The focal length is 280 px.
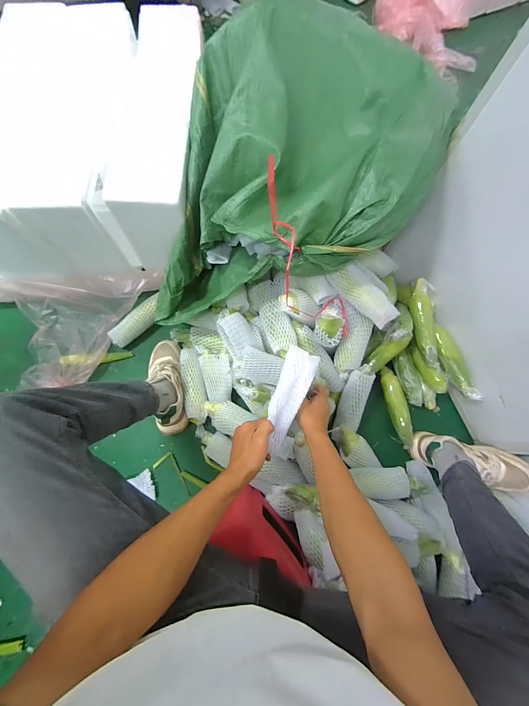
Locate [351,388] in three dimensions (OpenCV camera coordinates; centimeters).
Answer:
(23.3, 9.4, 74.0)

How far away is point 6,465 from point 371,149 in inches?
30.01

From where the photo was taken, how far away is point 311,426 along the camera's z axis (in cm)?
52.7

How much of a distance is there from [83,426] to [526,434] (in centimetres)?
101.0

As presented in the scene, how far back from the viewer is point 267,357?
65.4 cm

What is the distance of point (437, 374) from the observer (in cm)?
75.9

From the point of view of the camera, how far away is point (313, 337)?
72.6 cm

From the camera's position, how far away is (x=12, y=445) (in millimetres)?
335

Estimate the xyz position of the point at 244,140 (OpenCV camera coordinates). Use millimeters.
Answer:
(-45, -463, 601)

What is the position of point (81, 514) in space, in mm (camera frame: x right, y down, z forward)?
(-233, 205, 347)

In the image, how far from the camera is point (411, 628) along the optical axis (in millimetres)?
272

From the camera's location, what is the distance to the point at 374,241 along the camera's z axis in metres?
0.584

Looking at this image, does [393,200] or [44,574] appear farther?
[393,200]

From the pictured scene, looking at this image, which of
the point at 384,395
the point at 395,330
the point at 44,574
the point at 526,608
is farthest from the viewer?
the point at 384,395

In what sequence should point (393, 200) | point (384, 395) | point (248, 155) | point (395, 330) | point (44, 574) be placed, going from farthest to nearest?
1. point (384, 395)
2. point (395, 330)
3. point (248, 155)
4. point (393, 200)
5. point (44, 574)

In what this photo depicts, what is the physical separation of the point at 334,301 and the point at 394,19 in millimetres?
1643

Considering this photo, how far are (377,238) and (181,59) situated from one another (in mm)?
873

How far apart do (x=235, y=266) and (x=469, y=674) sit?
0.793 metres

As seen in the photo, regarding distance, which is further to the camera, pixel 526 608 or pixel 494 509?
pixel 494 509

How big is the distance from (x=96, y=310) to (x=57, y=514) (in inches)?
26.47

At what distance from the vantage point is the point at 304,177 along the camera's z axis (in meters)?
0.685

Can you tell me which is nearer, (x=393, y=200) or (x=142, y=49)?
(x=393, y=200)

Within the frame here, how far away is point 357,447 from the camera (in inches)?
28.73
